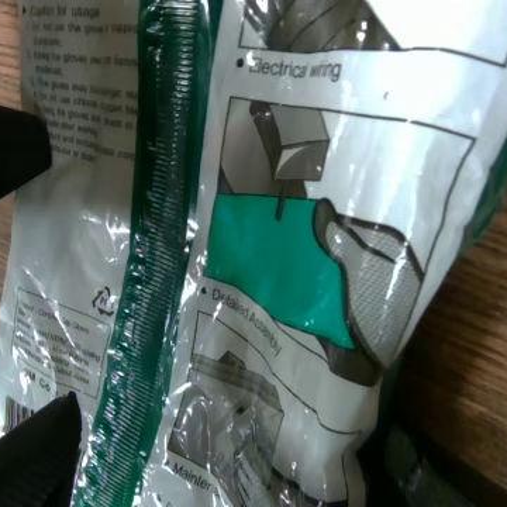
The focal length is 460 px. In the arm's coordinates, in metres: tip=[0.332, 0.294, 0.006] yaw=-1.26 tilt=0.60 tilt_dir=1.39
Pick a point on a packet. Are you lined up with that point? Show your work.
Packet: at (251, 216)
Spot straight below the gripper: (225, 415)
Gap right in the picture ≈ 0.005 m
Gap up in the picture ≈ 0.042 m
Picture right, in the arm's axes = (cos(yaw), sin(yaw)) = (cos(-1.26), sin(-1.26)) = (0.306, -0.952)
Picture up, in the arm's axes = (-sin(yaw), cos(yaw)) = (0.952, 0.306)
Move = gap right · picture right + gap up · picture up = 0.005 · (0.306, -0.952) + 0.042 · (0.952, 0.306) = (0.042, 0.008) m
New position = tip + move = (0.332, 0.294) + (0.042, 0.008) = (0.374, 0.302) m
Distance to move = √(0.042² + 0.008²) = 0.043 m
Lined up (within 0.02 m)? 0.043 ≥ 0.02, so no
